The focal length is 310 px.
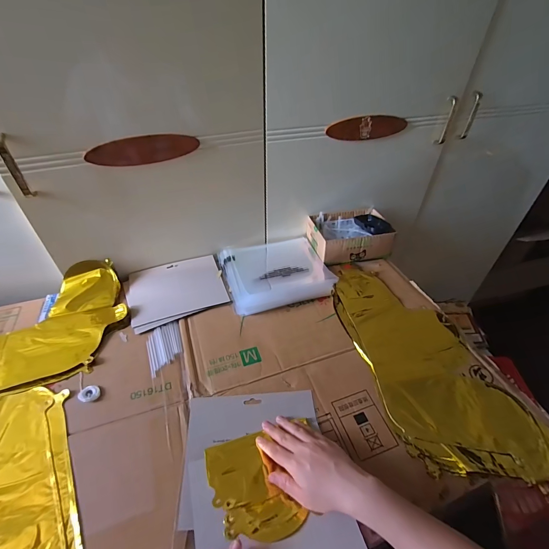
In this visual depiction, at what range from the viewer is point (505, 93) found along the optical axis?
1041 millimetres

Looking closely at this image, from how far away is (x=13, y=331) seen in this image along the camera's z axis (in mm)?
590

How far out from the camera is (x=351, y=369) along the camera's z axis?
0.551m

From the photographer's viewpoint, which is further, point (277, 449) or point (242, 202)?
point (242, 202)

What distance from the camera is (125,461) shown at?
43.3cm

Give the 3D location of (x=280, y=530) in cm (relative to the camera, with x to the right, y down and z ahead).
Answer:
(0.7, 32.0, 38.7)

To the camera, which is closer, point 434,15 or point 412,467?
point 412,467

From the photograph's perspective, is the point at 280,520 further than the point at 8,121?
No

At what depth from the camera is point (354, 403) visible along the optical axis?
0.504 metres

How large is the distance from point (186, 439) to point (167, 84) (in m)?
0.719

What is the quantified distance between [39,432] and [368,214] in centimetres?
80.6

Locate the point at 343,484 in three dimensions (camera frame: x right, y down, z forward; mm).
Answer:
(81, 247, 364)

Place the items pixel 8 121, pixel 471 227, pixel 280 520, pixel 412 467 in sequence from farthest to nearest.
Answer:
pixel 471 227
pixel 8 121
pixel 412 467
pixel 280 520

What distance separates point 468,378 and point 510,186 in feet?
2.900

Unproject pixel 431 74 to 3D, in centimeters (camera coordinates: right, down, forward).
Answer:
(36.4, -46.3, 71.7)

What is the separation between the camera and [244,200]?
2.409ft

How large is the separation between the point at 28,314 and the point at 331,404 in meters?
0.625

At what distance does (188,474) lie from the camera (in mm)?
423

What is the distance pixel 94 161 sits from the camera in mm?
545

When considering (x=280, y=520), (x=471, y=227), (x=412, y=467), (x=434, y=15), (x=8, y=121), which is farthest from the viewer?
(x=471, y=227)

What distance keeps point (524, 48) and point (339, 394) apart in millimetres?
1208

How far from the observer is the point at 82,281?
2.175 feet

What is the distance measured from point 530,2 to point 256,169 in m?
0.992
